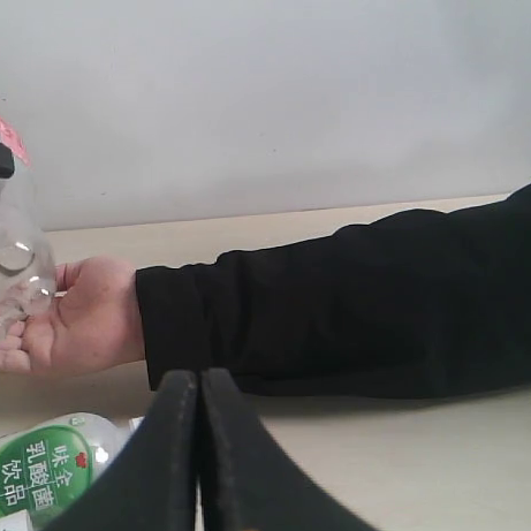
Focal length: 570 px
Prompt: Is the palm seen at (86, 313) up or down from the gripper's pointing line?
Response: down

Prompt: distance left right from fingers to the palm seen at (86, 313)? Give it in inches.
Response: 2.5 inches left

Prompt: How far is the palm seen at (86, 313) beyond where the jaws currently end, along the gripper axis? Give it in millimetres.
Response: approximately 220 millimetres

